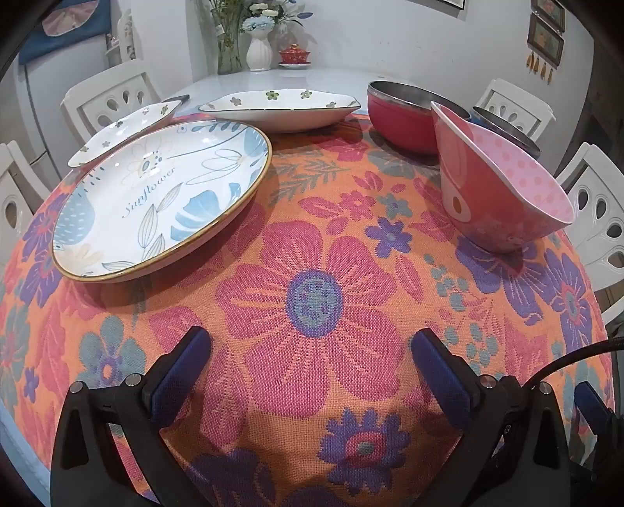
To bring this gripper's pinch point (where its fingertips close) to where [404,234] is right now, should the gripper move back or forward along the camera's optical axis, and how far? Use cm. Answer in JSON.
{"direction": "forward", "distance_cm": 2.1}

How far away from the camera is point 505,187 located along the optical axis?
3.64 inches

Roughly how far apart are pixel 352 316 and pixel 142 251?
0.135 m

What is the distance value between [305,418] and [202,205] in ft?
0.481

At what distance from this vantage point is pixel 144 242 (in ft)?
0.437

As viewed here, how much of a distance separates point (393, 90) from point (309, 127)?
0.431 ft

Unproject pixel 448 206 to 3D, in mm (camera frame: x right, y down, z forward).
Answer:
(108, -42, 161)

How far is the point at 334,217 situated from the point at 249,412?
0.414 ft

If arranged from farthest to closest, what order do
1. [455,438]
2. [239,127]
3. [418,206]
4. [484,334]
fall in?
[239,127]
[418,206]
[484,334]
[455,438]

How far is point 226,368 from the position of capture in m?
0.098

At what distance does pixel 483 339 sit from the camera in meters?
0.106

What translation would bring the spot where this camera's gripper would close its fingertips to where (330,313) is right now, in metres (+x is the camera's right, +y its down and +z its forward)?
(0.011, -0.008, -0.013)

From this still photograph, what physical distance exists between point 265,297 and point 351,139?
202 millimetres

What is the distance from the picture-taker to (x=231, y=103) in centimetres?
26.6

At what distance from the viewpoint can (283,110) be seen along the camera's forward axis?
174mm

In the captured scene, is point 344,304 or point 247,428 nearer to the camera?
point 247,428

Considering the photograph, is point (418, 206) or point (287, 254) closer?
point (287, 254)

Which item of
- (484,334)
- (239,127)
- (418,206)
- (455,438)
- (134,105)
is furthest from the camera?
(134,105)

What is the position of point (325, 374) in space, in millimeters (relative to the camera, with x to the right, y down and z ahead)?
(7, 51, 99)

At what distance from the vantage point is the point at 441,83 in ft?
2.168

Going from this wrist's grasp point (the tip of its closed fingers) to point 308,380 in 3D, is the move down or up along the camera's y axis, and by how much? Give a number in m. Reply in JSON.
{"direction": "down", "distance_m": 0.019}

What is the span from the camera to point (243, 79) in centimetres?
52.8

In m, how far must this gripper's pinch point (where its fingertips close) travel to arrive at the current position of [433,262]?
0.087

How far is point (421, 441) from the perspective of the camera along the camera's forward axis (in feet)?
0.253

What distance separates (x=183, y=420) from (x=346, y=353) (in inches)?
3.29

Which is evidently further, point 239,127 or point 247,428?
point 239,127

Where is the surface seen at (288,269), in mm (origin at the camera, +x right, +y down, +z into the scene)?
(-12, 5, 132)
